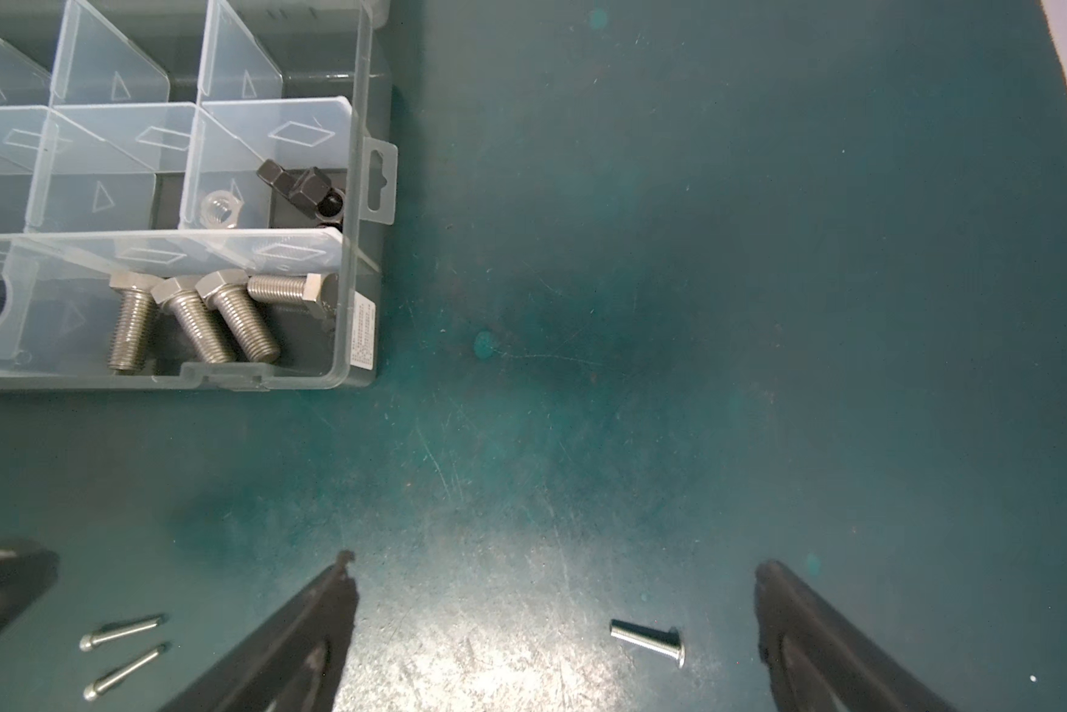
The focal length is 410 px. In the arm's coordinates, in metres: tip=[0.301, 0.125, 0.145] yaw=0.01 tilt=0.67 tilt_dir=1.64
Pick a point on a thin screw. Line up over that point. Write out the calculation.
Thin screw: pixel (650, 641)
Spot straight below the gripper: (557, 501)
Error right in the image ≈ 0.047 m
Error up in the image ≈ -0.065 m
Image right, in the arm's axes = (cos(yaw), sin(yaw)) = (cos(0.01), sin(0.01)) = (1.000, 0.010)
Image up, in the arm's axes = (-sin(yaw), cos(yaw)) = (-0.010, 1.000)
Move = error right * image right + error up * image up = 0.047 * (1.000, 0.010) + (-0.065) * (-0.010, 1.000) = (0.048, -0.065) m
Target = tip + move = (0.301, 0.125) + (0.048, -0.065) = (0.349, 0.060) m
Distance to move = sqrt(0.048^2 + (-0.065)^2) = 0.081 m
Lined up before the move (within 0.02 m)? 0.081 >= 0.02, so no
